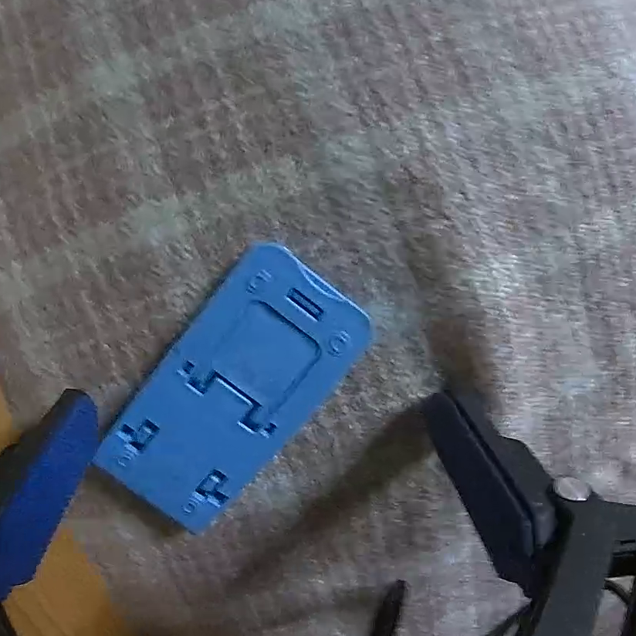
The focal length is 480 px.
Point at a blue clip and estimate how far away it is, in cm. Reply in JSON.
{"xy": [277, 339], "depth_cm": 10.6}
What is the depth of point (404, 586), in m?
0.117
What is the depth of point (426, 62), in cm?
10.3
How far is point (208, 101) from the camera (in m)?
0.107
